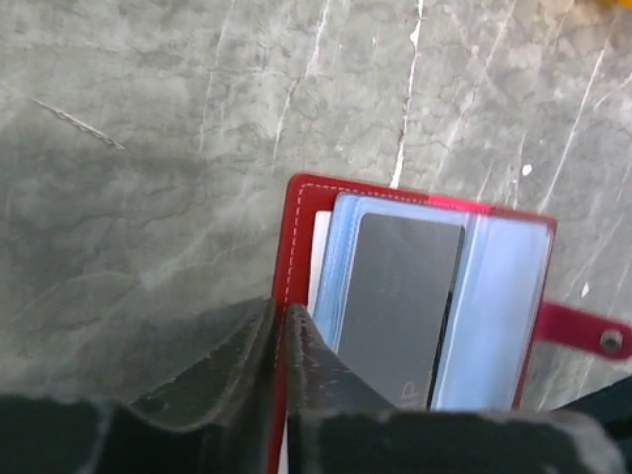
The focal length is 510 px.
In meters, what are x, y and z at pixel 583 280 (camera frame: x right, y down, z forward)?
(0.151, 0.025, 0.291)

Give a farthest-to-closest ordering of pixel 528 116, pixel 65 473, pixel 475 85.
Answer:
pixel 528 116
pixel 475 85
pixel 65 473

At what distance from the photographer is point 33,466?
0.100ft

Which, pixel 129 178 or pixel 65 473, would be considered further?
pixel 129 178

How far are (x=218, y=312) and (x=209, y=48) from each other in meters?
0.069

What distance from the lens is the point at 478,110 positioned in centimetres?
20.0

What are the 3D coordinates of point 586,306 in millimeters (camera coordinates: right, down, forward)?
(158, 41, 300)

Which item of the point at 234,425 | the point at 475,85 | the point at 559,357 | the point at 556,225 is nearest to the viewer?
the point at 234,425

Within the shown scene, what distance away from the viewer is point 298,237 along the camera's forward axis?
6.01 inches

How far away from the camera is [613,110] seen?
0.274 metres

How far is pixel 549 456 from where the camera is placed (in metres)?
0.032

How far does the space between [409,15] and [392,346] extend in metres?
0.112

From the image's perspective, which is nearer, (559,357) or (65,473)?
(65,473)

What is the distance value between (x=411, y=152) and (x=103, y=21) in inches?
4.22

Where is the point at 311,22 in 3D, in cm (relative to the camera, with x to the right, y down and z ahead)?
(-0.1, -6.0, 14.5)

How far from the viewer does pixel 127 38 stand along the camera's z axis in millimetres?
114

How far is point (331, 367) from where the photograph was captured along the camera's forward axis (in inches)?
3.73

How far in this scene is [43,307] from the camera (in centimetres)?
11.2

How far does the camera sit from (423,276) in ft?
0.612

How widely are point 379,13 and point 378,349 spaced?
0.109m

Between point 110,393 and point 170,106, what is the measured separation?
73 mm

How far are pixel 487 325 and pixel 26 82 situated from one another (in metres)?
0.189

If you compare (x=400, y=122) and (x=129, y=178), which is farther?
(x=400, y=122)
